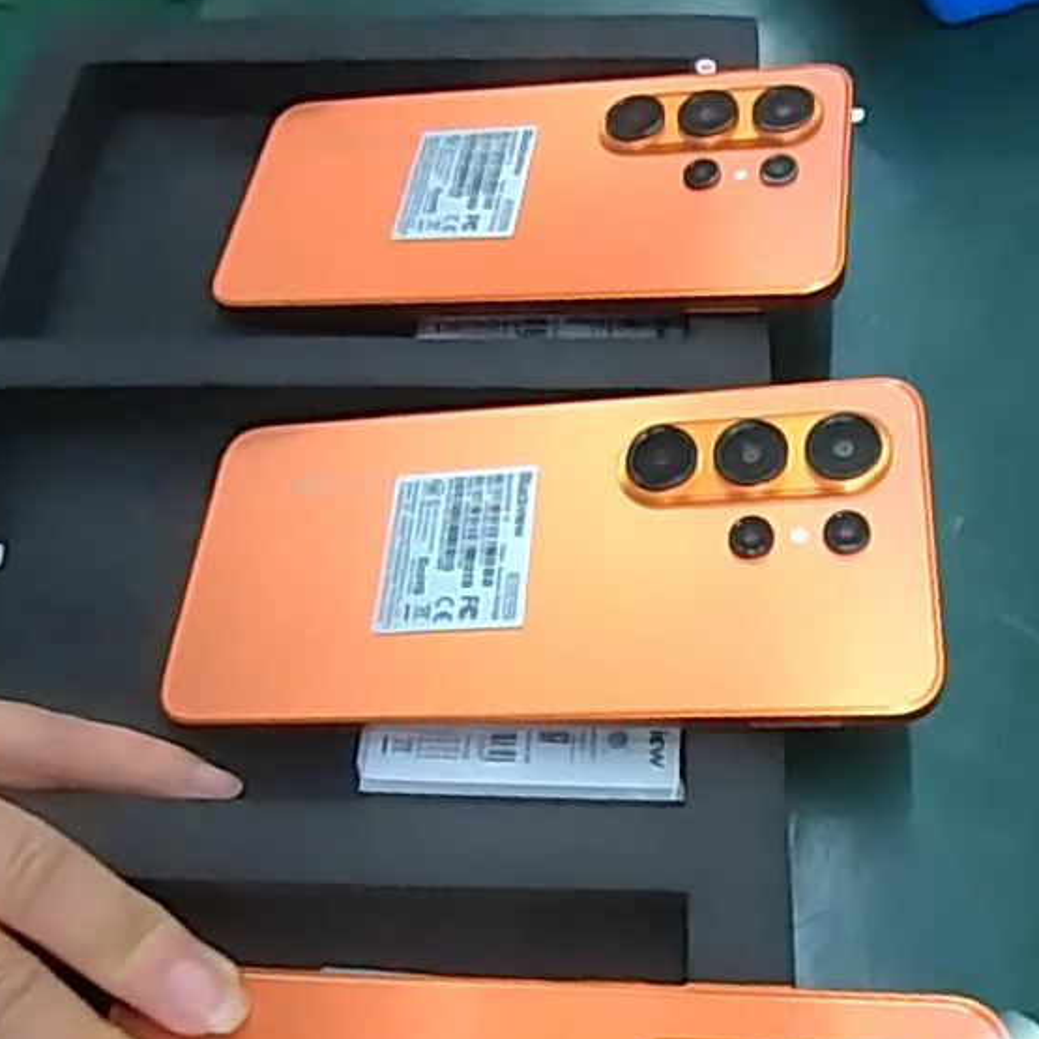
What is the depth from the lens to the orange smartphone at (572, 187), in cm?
30.2
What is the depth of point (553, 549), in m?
0.24
